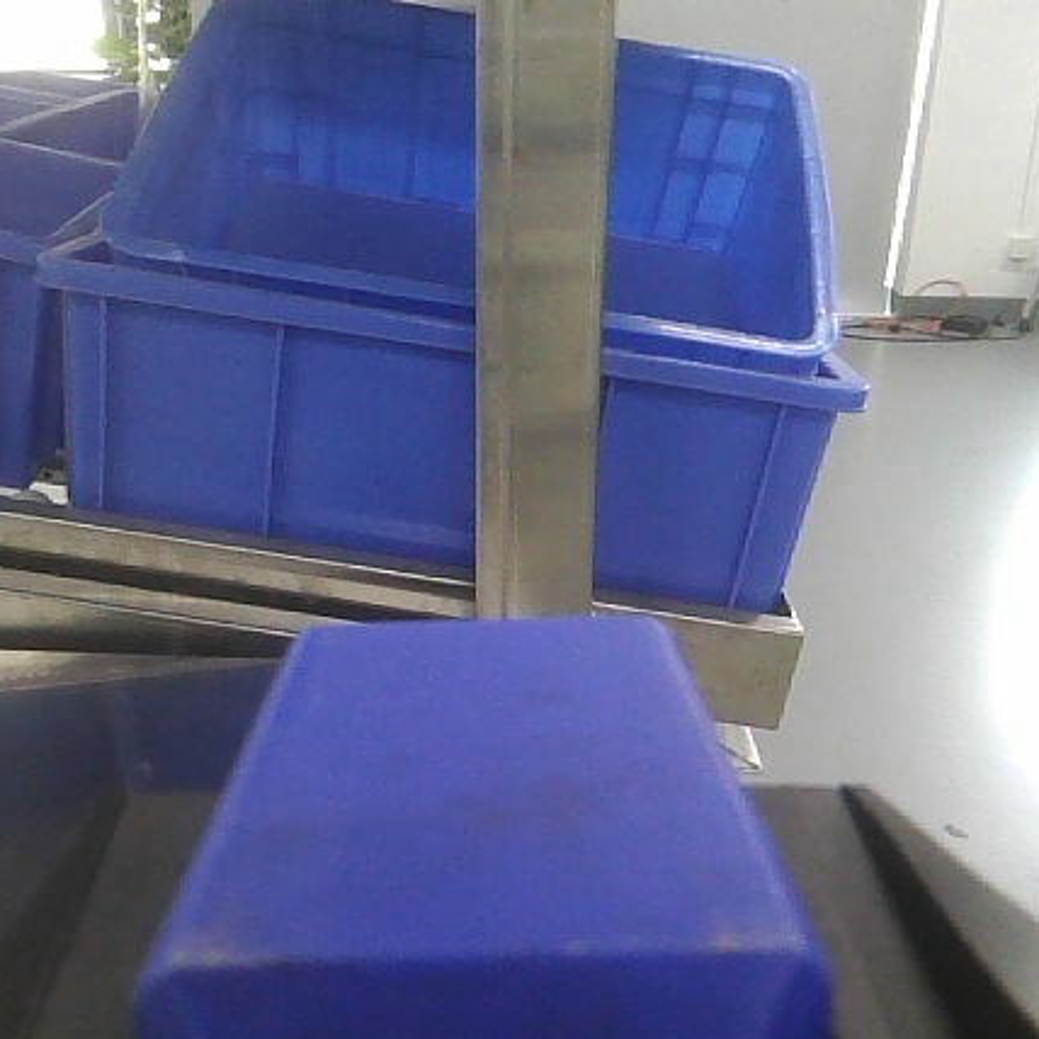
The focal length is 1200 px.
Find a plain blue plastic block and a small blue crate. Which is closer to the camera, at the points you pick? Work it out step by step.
Plain blue plastic block: pixel (491, 923), depth ≈ 7.4 cm
Small blue crate: pixel (253, 411), depth ≈ 73.6 cm
Compare the depths: 7.4 < 73.6
Closer to the camera: plain blue plastic block
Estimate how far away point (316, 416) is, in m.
0.73
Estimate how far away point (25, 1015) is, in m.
0.08
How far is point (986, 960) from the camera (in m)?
0.08
